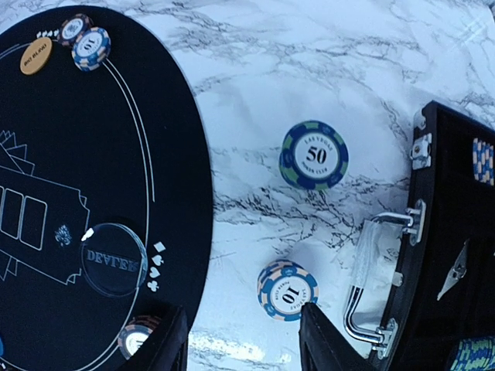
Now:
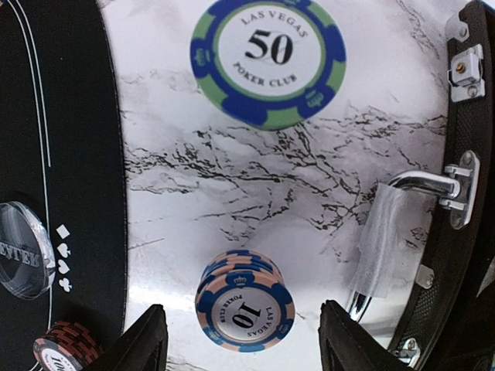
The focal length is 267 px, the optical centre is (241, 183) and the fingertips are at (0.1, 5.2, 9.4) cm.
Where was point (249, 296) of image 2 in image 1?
[293, 282]
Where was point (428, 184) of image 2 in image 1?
[393, 219]
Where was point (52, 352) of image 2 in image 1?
[139, 336]
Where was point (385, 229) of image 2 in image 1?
[369, 249]
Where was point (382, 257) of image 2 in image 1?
[368, 266]
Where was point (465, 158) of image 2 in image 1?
[417, 203]
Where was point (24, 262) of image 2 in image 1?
[121, 268]
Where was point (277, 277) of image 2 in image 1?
[308, 272]
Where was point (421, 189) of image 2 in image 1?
[390, 223]
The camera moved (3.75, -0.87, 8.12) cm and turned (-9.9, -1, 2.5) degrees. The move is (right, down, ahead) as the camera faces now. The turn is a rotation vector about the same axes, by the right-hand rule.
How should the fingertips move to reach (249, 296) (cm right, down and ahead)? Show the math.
In image 1: (293, 282)
Lens distortion: small
With the camera's turn undone = (293, 282) rotated by (9.9, 1, -2.5) degrees = (298, 230)
Disparity in y = 230 - 296 = -66 px
Pixels from centre = 230 - 183 = 47 px
Depth = (focal length × move down - pixels from centre × move ahead) / disparity = (267 × (-0.87) - 47 × 8.12) / (-66) = (-232.29 - 381.64) / (-66) = -613.93 / (-66) = 9.3 cm
Right of the camera ≈ 0.3 cm
Down from the camera ≈ 4.2 cm
From the fingertips = (right, down, depth) - fingertips = (0.3, 4.2, 9.3) - (0.1, 5.2, 9.4) = (0.2, -1.0, -0.1) cm
Between the fingers? yes
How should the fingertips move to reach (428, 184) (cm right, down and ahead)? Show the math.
In image 1: (393, 219)
Lens distortion: large, but it mostly cancels out here
With the camera's turn undone = (393, 219) rotated by (9.9, 1, -2.5) degrees = (399, 166)
Disparity in x = 399 - 428 = -29 px
Pixels from centre = 399 - 241 = 158 px
Depth = (focal length × move right - pixels from centre × move ahead) / disparity = (267 × 3.75 - 158 × 8.12) / (-29) = (1001.25 - 1282.96) / (-29) = -281.71 / (-29) = 9.7 cm
Right of the camera ≈ 8.1 cm
Down from the camera ≈ 0.0 cm
From the fingertips = (right, down, depth) - fingertips = (8.1, 0.0, 9.7) - (0.1, 5.2, 9.4) = (8.0, -5.2, 0.3) cm
Between the fingers? no
